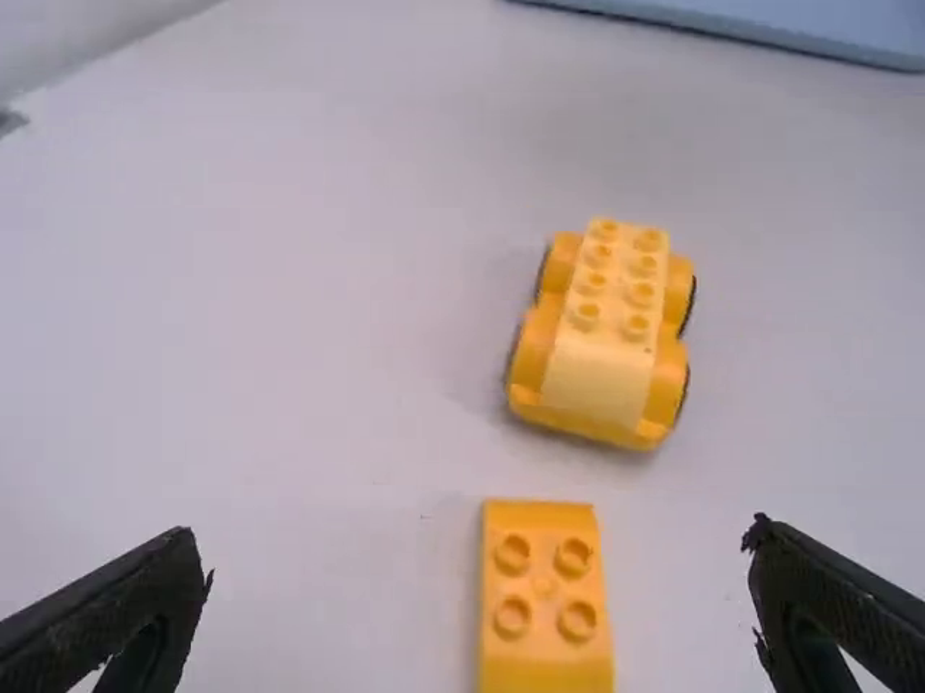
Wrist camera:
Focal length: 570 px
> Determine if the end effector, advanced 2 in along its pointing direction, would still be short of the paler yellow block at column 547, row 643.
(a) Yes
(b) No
(b) No
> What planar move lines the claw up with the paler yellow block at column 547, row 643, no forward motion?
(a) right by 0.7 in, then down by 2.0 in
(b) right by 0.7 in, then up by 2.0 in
(a) right by 0.7 in, then down by 2.0 in
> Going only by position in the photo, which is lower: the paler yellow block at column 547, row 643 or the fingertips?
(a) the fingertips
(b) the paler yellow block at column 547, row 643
(b) the paler yellow block at column 547, row 643
